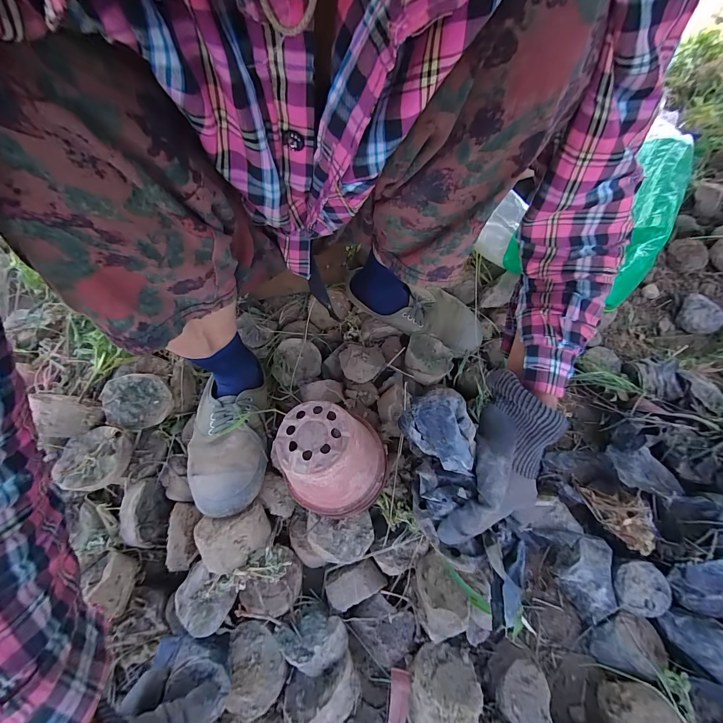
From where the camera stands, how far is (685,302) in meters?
0.587

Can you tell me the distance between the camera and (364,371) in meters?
0.443

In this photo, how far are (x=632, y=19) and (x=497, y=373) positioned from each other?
0.222m

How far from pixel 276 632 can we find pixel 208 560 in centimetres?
11.2

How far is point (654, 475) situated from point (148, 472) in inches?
25.73

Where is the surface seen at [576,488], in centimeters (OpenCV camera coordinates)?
(27.2, 16.0, 41.2)

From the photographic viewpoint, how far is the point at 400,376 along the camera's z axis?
1.544ft

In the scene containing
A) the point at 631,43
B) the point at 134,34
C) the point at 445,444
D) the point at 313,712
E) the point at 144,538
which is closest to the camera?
the point at 134,34

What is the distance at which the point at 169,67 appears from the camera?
0.129 m

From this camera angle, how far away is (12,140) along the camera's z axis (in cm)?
11.9

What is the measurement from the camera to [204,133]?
162 millimetres

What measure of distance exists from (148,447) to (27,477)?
0.264 m

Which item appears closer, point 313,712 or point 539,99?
point 539,99

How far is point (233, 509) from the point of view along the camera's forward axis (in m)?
0.351

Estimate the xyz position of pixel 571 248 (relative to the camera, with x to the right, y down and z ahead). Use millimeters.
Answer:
(170, -92, 264)

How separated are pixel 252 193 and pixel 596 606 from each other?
527 mm

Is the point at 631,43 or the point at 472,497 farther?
the point at 472,497

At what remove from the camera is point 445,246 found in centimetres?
26.0

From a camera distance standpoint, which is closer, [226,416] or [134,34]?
[134,34]

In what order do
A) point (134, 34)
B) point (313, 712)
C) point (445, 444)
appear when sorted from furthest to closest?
1. point (313, 712)
2. point (445, 444)
3. point (134, 34)

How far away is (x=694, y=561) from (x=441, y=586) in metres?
0.280

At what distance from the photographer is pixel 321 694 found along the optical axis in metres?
0.324

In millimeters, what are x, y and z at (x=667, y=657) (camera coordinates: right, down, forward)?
(323, 312, 344)
